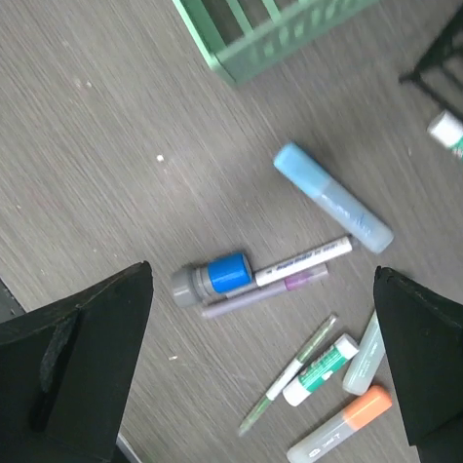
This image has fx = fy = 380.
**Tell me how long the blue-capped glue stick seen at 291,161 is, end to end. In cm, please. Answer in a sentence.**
The estimated length of the blue-capped glue stick seen at 291,161 is 11.7 cm.

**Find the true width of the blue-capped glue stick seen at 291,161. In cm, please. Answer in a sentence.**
The breadth of the blue-capped glue stick seen at 291,161 is about 2.2 cm.

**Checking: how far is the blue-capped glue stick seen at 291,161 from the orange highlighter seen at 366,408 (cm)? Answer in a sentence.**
The 3D distance between the blue-capped glue stick seen at 291,161 and the orange highlighter seen at 366,408 comes to 23.5 cm.

